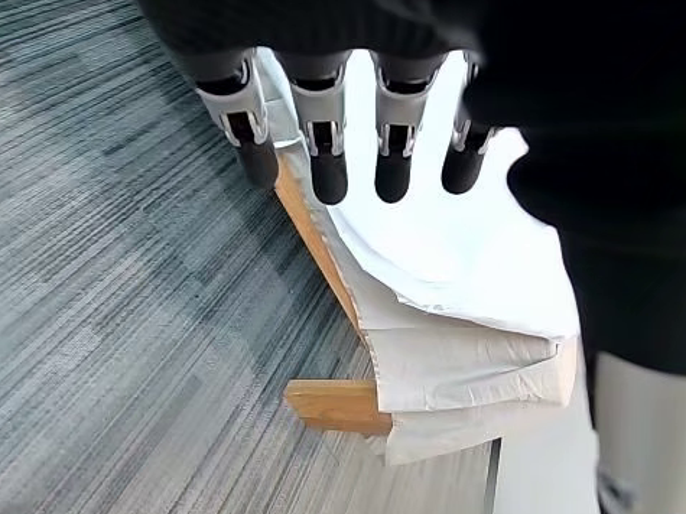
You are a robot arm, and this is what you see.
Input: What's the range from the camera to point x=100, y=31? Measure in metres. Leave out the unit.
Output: 0.631
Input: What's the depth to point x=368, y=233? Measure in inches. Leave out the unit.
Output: 18.0
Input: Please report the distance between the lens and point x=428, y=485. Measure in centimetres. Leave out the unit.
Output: 119.6
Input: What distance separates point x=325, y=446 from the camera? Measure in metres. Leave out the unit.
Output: 0.897
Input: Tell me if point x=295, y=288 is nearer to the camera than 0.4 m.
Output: no
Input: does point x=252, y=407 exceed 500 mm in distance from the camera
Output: yes
